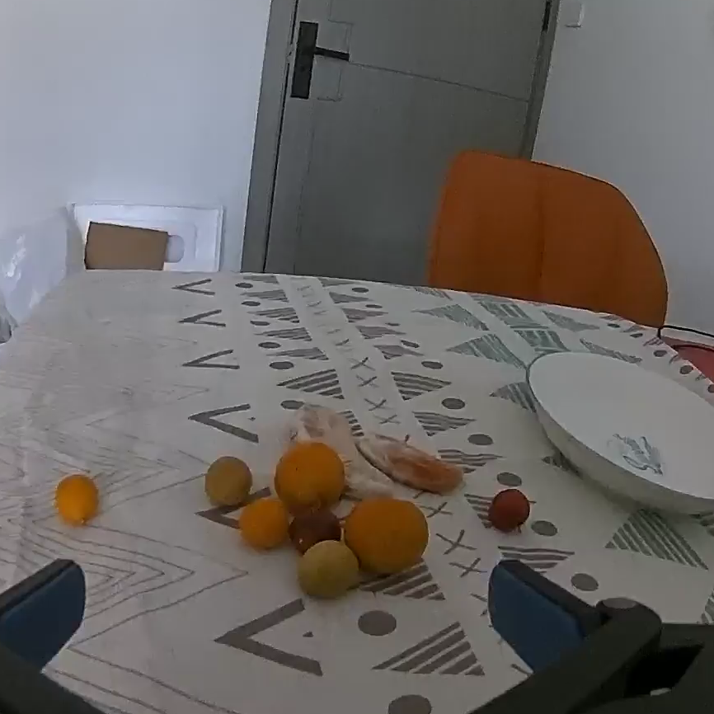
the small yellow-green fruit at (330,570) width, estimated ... 3 cm
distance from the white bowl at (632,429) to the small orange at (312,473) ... 30 cm
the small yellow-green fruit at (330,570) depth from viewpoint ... 28 cm
